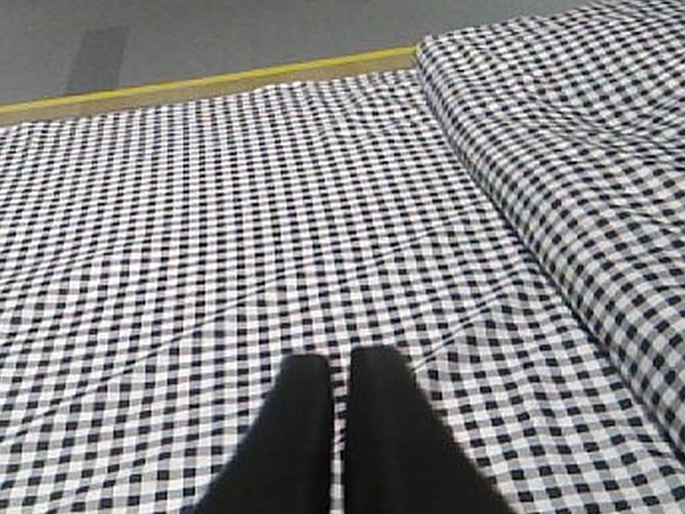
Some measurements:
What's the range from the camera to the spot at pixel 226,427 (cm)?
83.0 cm
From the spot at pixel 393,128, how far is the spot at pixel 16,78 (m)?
2.318 m
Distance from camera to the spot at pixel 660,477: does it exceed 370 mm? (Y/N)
Y
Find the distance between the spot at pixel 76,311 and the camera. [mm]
1011 mm
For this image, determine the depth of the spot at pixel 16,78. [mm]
3270 mm
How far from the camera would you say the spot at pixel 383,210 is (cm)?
111.7 cm
